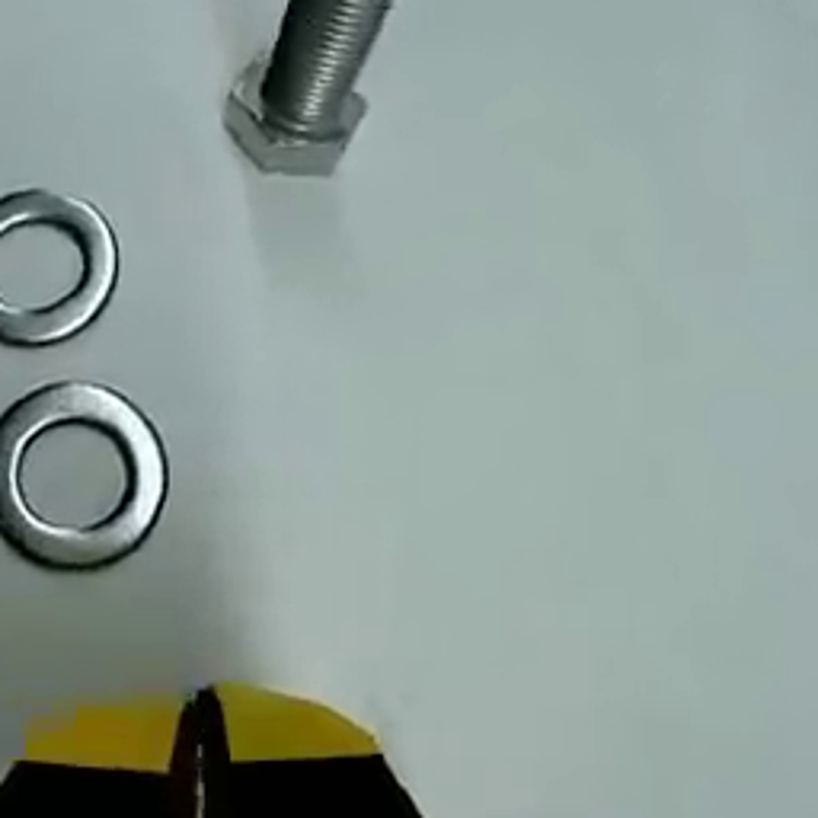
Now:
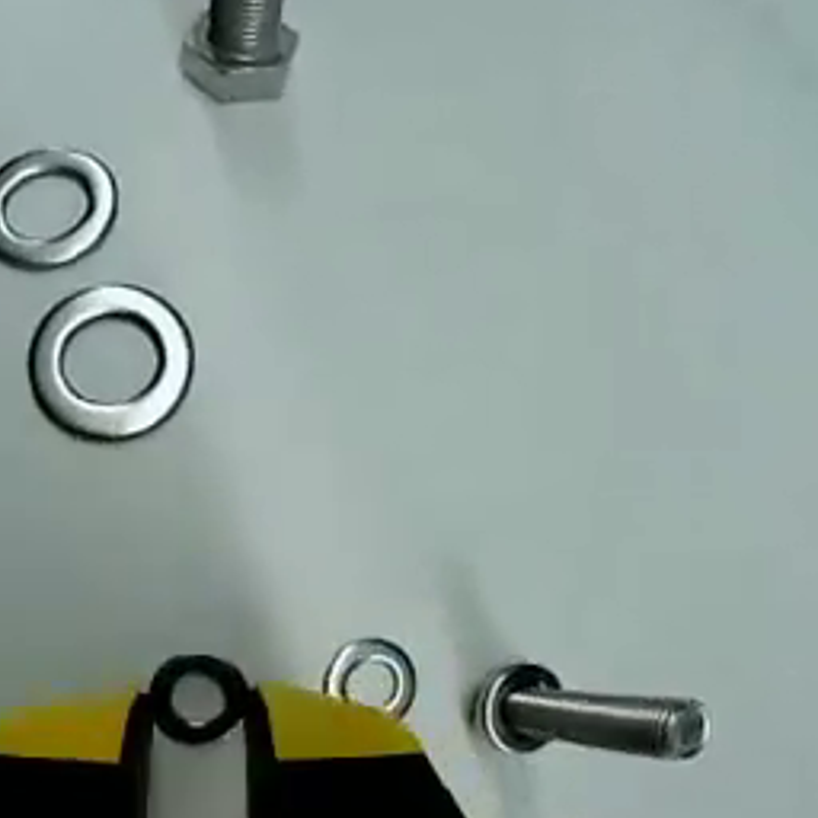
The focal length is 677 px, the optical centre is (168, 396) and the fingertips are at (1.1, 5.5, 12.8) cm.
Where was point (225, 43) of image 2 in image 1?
[280, 104]
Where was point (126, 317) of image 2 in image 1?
[100, 428]
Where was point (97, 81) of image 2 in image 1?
[124, 124]
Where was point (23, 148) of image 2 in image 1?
[21, 186]
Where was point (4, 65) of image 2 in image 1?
[29, 86]
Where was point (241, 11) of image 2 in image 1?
[308, 76]
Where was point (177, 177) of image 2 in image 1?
[194, 251]
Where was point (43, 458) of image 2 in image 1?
out of view
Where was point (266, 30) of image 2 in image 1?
[332, 100]
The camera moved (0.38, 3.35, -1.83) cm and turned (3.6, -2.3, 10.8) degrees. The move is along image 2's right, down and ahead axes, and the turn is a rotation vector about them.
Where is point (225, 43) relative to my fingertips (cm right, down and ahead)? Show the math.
Same point in image 1: (280, 104)
Lens distortion: too large to triangulate
Depth by eye: about 16.0 cm
Right of the camera: about 1.5 cm
Down from the camera: about -9.3 cm
Offset = (right, down, depth) - fingertips = (1.5, -9.3, 16.0) - (1.1, 5.5, 12.8) = (0.4, -14.8, 3.2) cm
Would the fingertips close on that exact spot? no
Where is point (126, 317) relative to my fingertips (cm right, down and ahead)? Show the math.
Same point in image 1: (100, 428)
Lens distortion: small
With the camera's turn undone = (100, 428) rotated by (-3.6, 2.3, -10.8) degrees = (138, 480)
Disparity in y = 480 - 317 = 163 px
Pixels from centre = 480 - 396 = 84 px
Depth = (focal length * move down - pixels from centre * move ahead) / disparity = (677 * 3.35 - 84 * (-1.83)) / 163 = (2267.95 - (-153.72)) / 163 = 2421.67 / 163 = 14.9 cm
Right of the camera = (x - centre x) * depth / focal length = (126 - 168) * 14.9 / 677 = -0.9 cm
Down from the camera = (y - centre y) * depth / focal length = (317 - 396) * 14.9 / 677 = -1.7 cm
Offset = (right, down, depth) - fingertips = (-0.9, -1.7, 14.9) - (1.1, 5.5, 12.8) = (-2.0, -7.2, 2.1) cm
Would the fingertips close on that exact spot? no
